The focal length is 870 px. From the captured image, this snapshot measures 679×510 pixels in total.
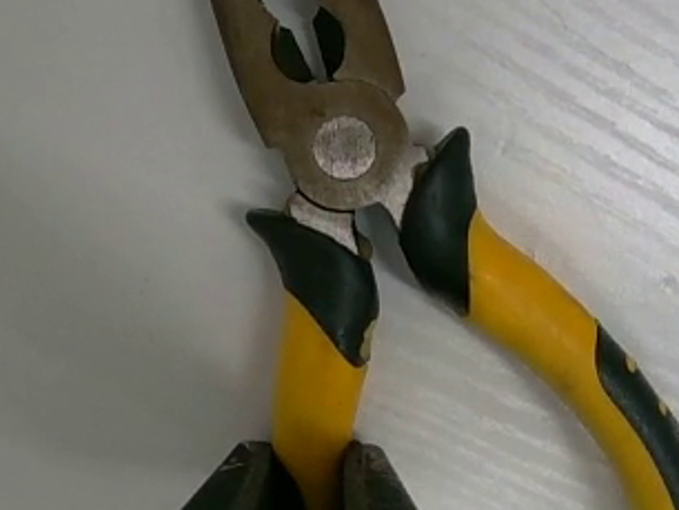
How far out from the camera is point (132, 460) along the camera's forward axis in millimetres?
149

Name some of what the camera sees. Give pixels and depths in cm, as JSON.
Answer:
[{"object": "yellow-and-black-handled long-nose pliers", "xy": [347, 154], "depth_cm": 12.2}]

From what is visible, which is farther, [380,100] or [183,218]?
[183,218]

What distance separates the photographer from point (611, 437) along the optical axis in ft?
0.439

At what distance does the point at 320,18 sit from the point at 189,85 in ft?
0.084

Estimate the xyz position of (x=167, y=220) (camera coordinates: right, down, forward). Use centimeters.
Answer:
(-2.8, -0.5, 14.2)

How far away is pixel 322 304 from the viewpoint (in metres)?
0.126

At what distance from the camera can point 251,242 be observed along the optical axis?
143 millimetres

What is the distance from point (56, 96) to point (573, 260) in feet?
0.284

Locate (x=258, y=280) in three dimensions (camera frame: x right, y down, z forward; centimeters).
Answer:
(-1.3, 0.4, 14.4)

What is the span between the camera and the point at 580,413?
13.5 cm

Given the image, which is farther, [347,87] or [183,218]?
[183,218]

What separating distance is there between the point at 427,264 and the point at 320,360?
0.068 ft

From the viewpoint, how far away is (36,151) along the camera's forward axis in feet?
0.461

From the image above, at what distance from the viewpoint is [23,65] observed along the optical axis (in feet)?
0.455

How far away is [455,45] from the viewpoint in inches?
5.44

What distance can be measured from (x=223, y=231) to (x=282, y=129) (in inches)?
1.05
